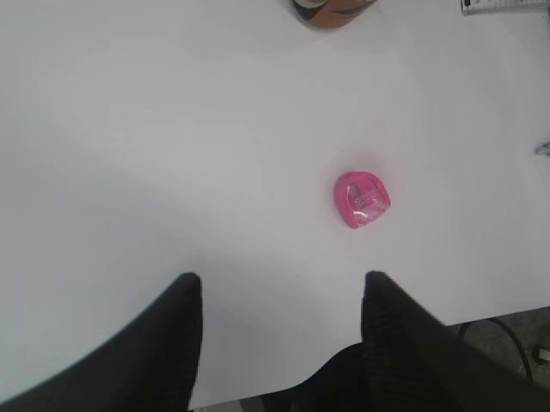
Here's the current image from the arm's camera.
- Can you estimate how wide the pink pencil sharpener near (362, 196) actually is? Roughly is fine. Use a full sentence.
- Edge to edge, the pink pencil sharpener near (362, 196) spans 4 centimetres.
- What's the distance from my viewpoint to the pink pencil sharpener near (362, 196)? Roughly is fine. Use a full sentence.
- The pink pencil sharpener near (362, 196) has a depth from the camera of 31 centimetres.
